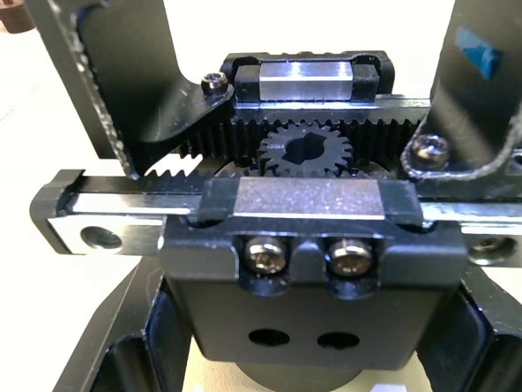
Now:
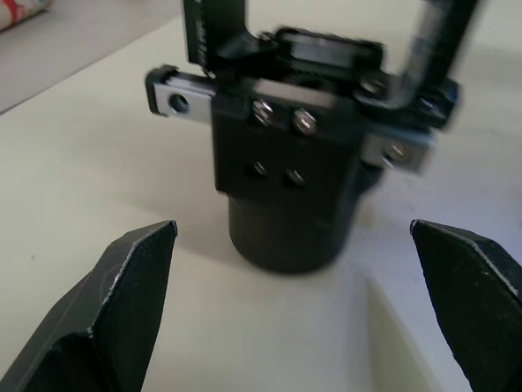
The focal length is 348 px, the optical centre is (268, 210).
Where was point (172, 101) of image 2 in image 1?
[88, 236]
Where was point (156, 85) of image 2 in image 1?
[53, 220]
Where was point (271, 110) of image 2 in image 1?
[282, 251]
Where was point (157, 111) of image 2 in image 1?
[68, 252]
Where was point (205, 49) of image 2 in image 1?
[120, 146]
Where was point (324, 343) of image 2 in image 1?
out of view
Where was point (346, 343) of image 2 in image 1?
out of view
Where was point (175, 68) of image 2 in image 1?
[78, 174]
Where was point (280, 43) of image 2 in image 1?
[237, 86]
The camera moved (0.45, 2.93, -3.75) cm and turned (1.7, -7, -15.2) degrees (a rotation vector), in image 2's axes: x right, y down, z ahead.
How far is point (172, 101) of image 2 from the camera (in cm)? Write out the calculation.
Same point in image 1: (88, 236)
Lens distortion: small
With the camera's turn undone = (88, 236) rotated by (-1.7, 7, 15.2) degrees = (137, 204)
Disparity in y = 204 − 101 = 103 px
Pixels from centre = 204 − 210 = -6 px
Depth = (focal length × move down − pixels from centre × move ahead) / disparity = (348 × 2.93 − (-6) × (-3.75)) / 103 = (1019.64 − 22.5) / 103 = 997.14 / 103 = 9.7 cm
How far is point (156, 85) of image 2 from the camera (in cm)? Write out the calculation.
Same point in image 1: (53, 220)
Lens distortion: small
With the camera's turn undone = (53, 220) rotated by (-1.7, 7, 15.2) degrees = (111, 182)
Disparity in y = 182 − 85 = 97 px
Pixels from centre = 182 − 210 = -28 px
Depth = (focal length × move down − pixels from centre × move ahead) / disparity = (348 × 2.93 − (-28) × (-3.75)) / 97 = (1019.64 − 105) / 97 = 914.64 / 97 = 9.4 cm
